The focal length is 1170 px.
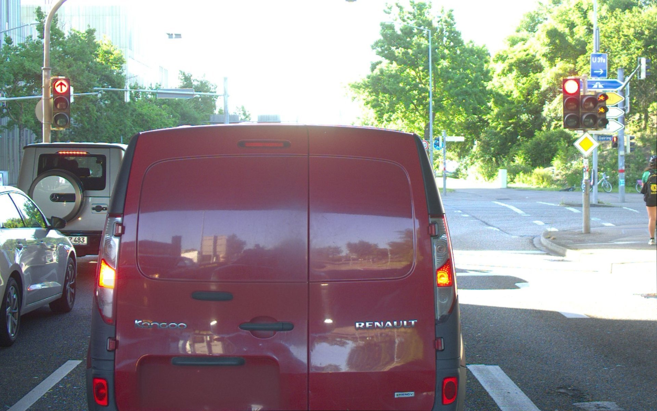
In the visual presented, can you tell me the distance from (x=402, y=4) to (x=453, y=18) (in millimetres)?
5232

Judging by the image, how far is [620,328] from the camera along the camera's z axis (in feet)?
39.2

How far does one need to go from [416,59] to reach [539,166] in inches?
451

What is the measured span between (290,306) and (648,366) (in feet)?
17.7

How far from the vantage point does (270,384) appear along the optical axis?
502 centimetres

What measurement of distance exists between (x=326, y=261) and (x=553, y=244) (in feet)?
66.9

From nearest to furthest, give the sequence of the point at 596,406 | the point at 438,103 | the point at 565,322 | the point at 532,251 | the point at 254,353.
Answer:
the point at 254,353 < the point at 596,406 < the point at 565,322 < the point at 532,251 < the point at 438,103

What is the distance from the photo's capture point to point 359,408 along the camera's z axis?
199 inches

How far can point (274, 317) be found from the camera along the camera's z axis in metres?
5.08

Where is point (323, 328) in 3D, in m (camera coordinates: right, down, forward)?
(-0.01, 0.54, 5.06)

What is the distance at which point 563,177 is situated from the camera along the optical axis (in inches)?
2738

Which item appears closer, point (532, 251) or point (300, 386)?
point (300, 386)

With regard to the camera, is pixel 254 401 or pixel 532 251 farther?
pixel 532 251

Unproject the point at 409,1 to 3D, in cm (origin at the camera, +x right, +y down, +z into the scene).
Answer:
(536, -1279, 7548)

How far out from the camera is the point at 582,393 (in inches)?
332

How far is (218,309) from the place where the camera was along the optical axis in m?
5.06

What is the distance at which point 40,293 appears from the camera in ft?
36.3

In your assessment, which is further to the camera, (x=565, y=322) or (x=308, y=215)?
(x=565, y=322)

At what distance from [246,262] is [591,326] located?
7.72 m

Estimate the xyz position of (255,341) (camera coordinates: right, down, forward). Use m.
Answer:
(-0.31, 0.60, 5.07)

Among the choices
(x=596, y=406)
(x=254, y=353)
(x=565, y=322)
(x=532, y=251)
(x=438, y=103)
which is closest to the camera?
(x=254, y=353)

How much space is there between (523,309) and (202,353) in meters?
8.86

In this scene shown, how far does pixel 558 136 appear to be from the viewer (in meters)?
78.2
